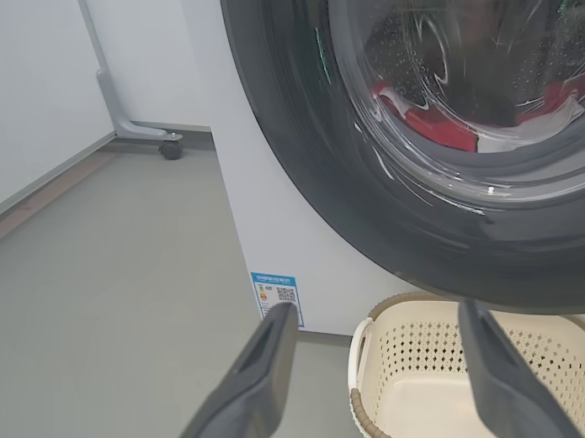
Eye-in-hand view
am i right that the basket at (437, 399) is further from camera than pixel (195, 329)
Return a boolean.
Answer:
false
